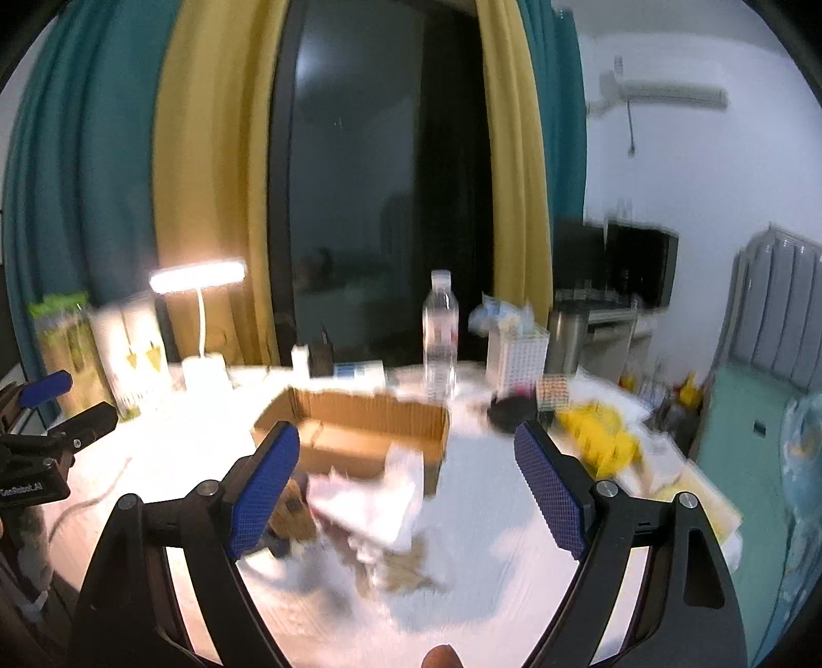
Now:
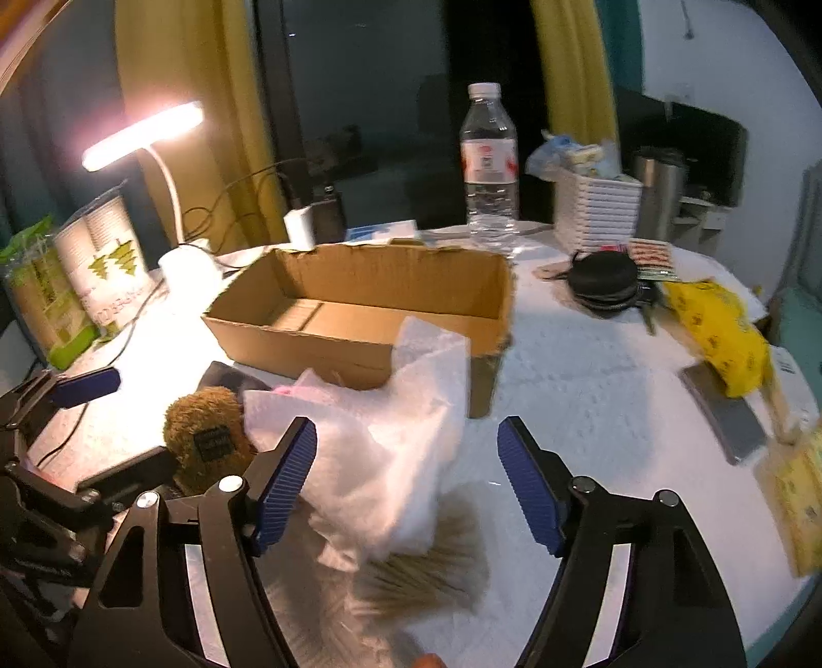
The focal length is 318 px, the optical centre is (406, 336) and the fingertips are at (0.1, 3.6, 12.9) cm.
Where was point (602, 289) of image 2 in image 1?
[509, 419]
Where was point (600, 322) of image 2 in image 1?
[506, 440]
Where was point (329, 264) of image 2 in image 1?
[331, 402]
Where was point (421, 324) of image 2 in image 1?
[400, 447]
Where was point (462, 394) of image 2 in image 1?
[421, 480]
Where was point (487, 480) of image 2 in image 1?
[436, 526]
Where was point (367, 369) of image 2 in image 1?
[368, 469]
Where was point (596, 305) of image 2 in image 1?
[505, 429]
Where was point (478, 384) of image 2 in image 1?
[429, 477]
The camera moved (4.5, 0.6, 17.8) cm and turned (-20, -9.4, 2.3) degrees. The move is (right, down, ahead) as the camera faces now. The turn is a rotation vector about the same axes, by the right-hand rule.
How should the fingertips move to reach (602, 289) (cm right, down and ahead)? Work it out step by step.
In image 1: (509, 419)
Lens distortion: too large to triangulate
Estimated depth ≈ 25.9 cm
Right of the camera ≈ 18.8 cm
Down from the camera ≈ -4.5 cm
Offset = (right, down, depth) - fingertips = (18.8, -4.5, 25.9) - (0.1, 3.6, 12.9) = (18.7, -8.1, 13.0) cm
Between the fingers? no
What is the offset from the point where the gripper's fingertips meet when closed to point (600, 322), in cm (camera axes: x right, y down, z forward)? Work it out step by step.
In image 1: (506, 440)
Lens distortion: too large to triangulate
Estimated depth ≈ 27.1 cm
Right of the camera ≈ 19.2 cm
Down from the camera ≈ -1.3 cm
Offset = (right, down, depth) - fingertips = (19.2, -1.3, 27.1) - (0.1, 3.6, 12.9) = (19.1, -4.9, 14.2) cm
Between the fingers? no
